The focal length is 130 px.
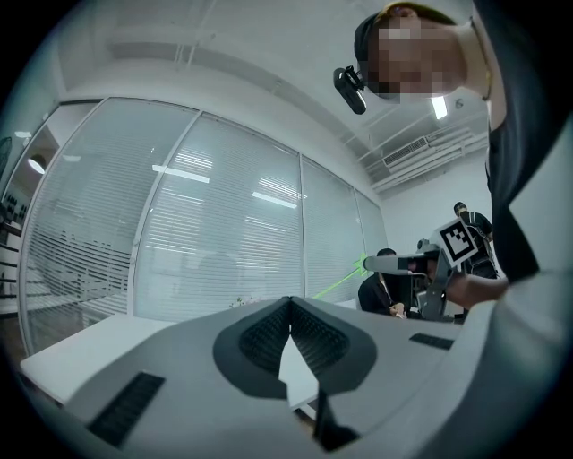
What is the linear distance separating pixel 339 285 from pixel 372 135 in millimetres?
2783

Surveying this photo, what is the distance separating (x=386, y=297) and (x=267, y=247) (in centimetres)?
108.0

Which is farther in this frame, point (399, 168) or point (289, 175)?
point (399, 168)

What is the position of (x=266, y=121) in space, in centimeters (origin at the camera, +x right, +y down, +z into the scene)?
(-23.1, -120.6, 127.0)

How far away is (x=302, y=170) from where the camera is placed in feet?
4.43

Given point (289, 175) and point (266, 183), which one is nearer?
point (266, 183)

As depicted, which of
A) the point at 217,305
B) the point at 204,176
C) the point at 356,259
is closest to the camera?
the point at 217,305

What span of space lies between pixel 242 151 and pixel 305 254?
999 mm

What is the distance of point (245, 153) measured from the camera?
1.02 m

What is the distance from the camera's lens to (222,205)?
2.676 ft

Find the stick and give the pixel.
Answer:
(335, 285)

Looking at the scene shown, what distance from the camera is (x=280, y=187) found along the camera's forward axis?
3.712 feet

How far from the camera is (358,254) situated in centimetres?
156.4

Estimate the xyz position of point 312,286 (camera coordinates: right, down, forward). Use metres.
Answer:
(0.211, 0.467, 1.040)

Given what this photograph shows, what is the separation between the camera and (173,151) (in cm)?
67.0

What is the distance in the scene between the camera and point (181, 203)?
0.67 m

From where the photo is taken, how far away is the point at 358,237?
1673 mm

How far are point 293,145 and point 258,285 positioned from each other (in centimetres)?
145.2
